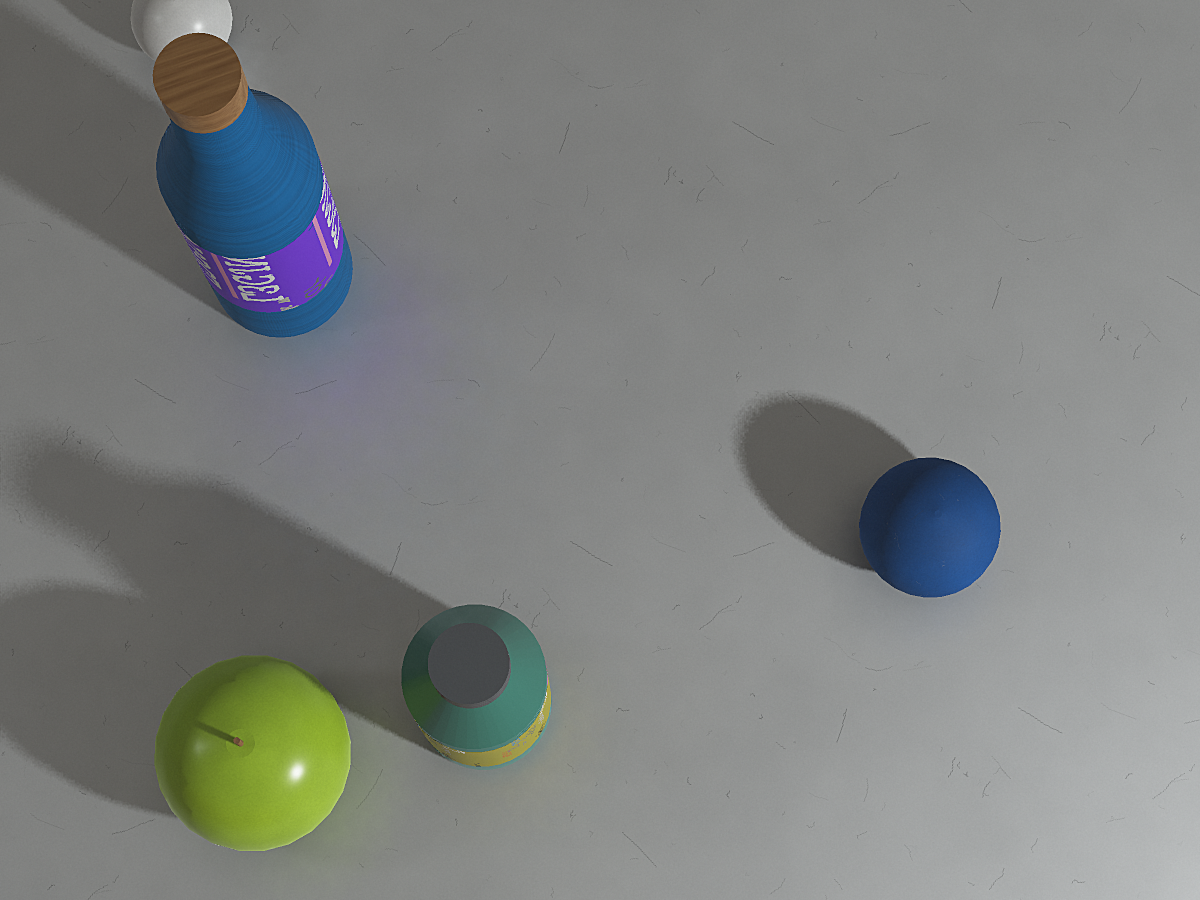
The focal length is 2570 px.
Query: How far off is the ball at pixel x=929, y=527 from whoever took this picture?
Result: Roughly 101.4 centimeters.
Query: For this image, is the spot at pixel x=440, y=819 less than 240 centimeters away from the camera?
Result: yes
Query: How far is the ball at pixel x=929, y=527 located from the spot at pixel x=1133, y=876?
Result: About 16.7 centimeters.
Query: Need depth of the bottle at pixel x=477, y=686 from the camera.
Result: About 93.9 centimeters from the camera.
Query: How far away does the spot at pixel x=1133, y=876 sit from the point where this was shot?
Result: Depth: 103.9 centimeters.
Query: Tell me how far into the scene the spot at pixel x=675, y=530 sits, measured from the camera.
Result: The depth is 107.1 centimeters.
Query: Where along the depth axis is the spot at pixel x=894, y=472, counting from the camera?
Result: That's 103.3 centimeters.
